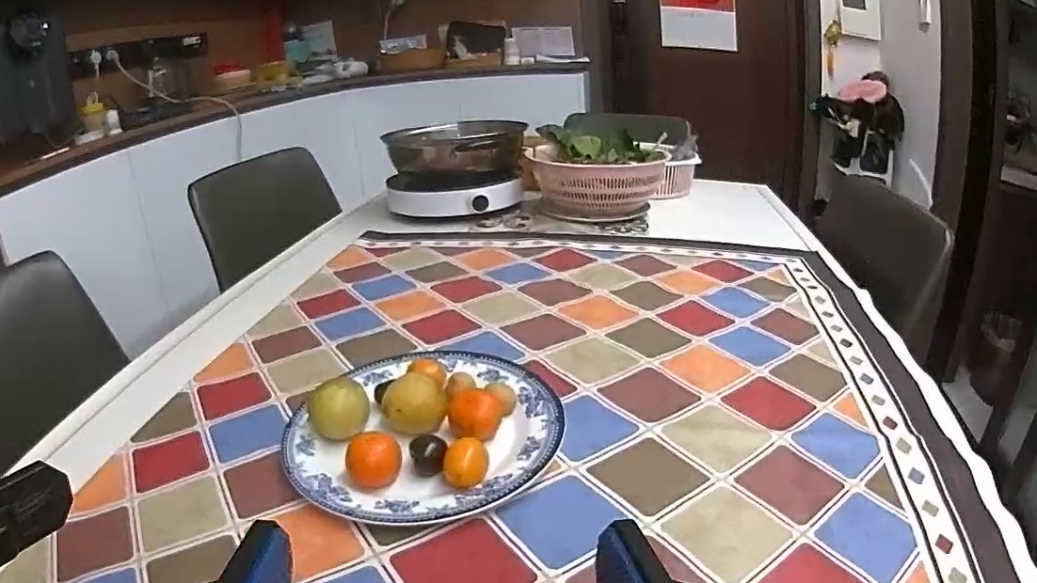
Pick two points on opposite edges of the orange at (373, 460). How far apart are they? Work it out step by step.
Actual span: about 4.0 cm
Edge pixels: (373, 432), (373, 489)
Span in pixels = 489 - 432 = 57 px
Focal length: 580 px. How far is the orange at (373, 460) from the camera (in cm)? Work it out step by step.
Distance = focal length * actual span / span in pixels = 580 * 4.0 / 57 = 40.7 cm
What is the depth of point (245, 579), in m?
0.10
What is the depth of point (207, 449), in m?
0.46
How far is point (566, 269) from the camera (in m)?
0.73
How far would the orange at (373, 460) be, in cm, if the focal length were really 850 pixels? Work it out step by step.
Distance = focal length * actual span / span in pixels = 850 * 4.0 / 57 = 59.6 cm
